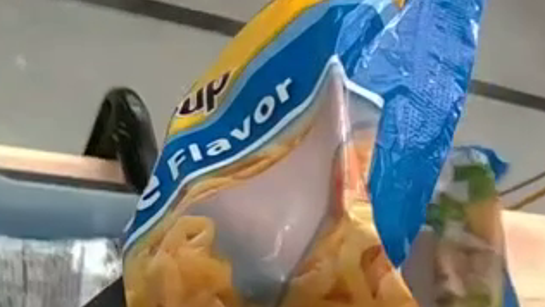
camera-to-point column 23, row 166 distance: 260 millimeters.
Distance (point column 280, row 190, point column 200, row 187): 14 millimeters.
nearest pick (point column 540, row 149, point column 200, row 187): Point column 200, row 187.
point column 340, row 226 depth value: 76 millimeters.
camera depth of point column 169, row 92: 1444 millimeters.
